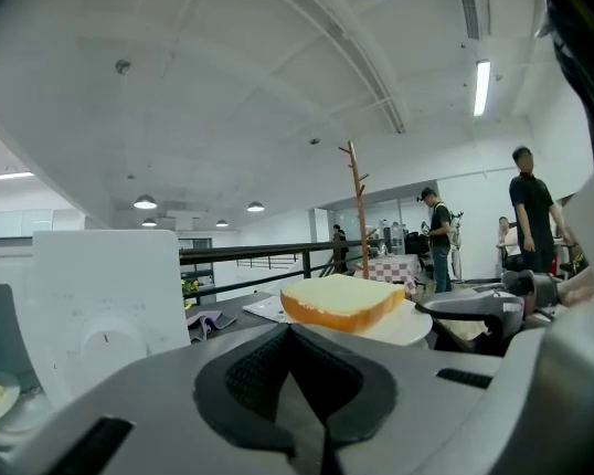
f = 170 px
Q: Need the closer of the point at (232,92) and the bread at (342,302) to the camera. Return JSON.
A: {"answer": "bread at (342,302)"}
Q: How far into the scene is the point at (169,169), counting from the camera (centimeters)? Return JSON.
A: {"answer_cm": 354.3}
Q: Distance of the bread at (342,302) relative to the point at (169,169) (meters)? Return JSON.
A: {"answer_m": 5.122}
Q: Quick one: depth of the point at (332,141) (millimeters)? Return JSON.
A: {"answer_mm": 3828}
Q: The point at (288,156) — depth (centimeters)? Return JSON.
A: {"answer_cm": 423.1}
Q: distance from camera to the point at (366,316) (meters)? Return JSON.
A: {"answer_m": 0.131}
